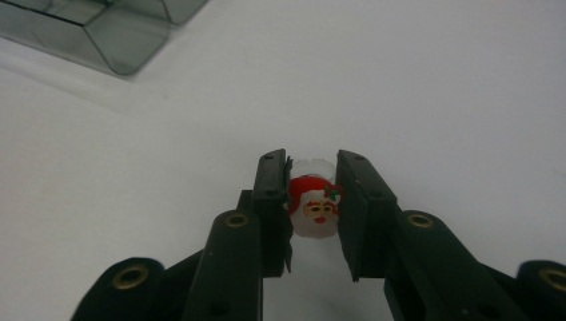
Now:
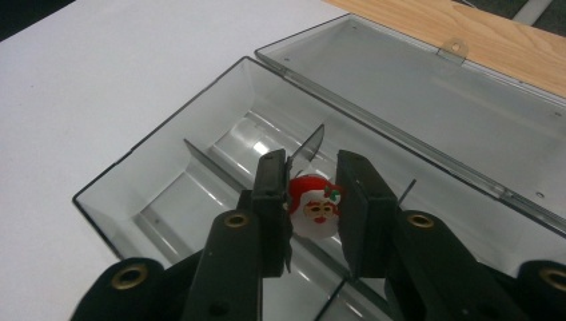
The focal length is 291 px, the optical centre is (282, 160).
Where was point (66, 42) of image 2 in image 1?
out of view
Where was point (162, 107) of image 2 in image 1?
out of view
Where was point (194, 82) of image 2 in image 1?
out of view
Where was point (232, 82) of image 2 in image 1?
out of view
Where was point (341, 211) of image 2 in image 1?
on the gripper
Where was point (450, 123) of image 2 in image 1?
out of view
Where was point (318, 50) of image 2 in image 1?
out of view
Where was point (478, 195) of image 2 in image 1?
out of view
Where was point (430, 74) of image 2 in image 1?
out of view
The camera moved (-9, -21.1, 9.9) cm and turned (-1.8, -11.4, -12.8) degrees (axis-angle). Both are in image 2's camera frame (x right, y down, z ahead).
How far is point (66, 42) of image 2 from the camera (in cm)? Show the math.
Same point in image 1: out of view, so can't triangulate
Estimated depth: about 27.6 cm
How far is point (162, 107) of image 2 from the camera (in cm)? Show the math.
Same point in image 1: out of view, so can't triangulate
Estimated depth: about 22.4 cm
